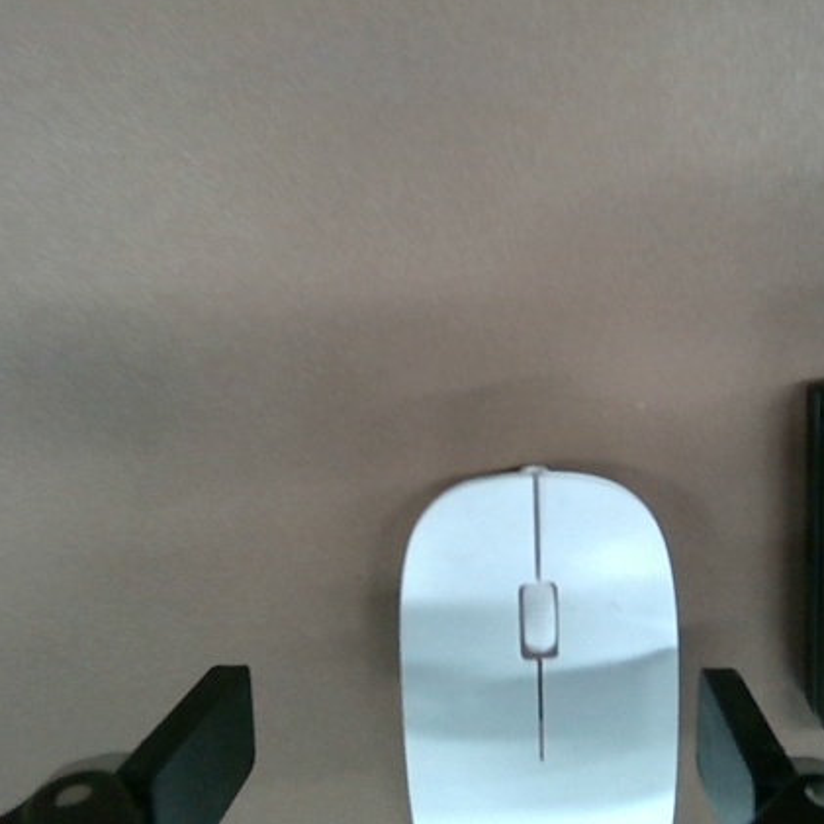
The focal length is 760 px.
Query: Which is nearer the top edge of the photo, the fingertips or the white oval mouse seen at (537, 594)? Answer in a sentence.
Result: The white oval mouse seen at (537, 594) is closer to the top edge than the fingertips.
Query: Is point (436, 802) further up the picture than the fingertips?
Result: No.
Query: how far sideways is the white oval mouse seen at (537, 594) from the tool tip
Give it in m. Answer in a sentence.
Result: The off-center distance of the white oval mouse seen at (537, 594) from the gripper centerline is 0.013 metres right.
